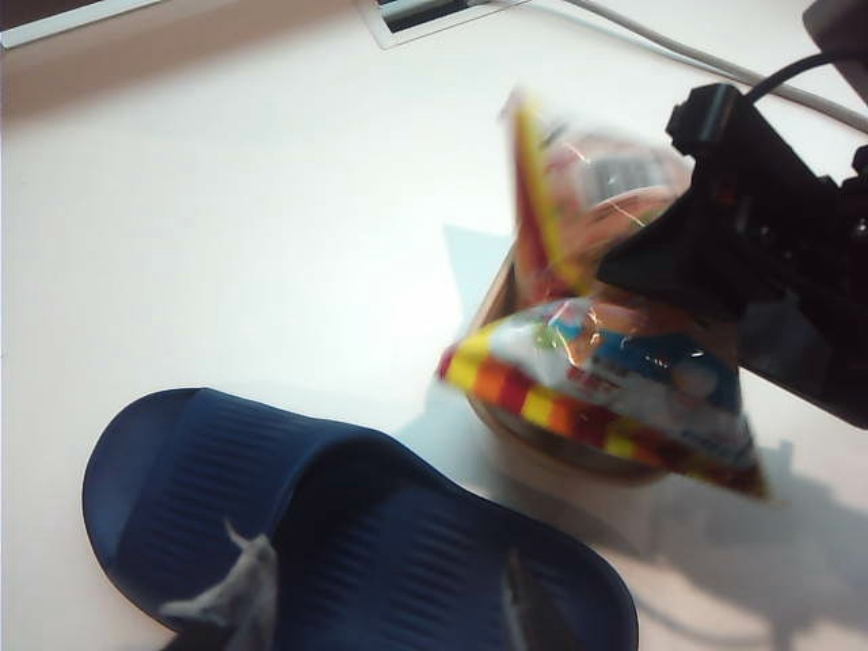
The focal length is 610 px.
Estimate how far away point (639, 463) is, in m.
0.27
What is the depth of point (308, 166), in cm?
44.6
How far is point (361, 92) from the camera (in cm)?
47.9
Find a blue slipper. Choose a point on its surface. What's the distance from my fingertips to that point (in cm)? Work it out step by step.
Where the fingertips would meet: at (385, 574), depth ≈ 9.5 cm
Blue slipper: at (341, 530), depth ≈ 29.5 cm
Ahead = object depth − fingertip depth = 29.5 − 9.5 = 20.0 cm
Right of the fingertips ≈ -4.1 cm
Down from the fingertips ≈ 6.0 cm
Distance = √(ahead² + right² + down²) = √(20.0² + (-4.1)² + 6.0²) = 21.3 cm
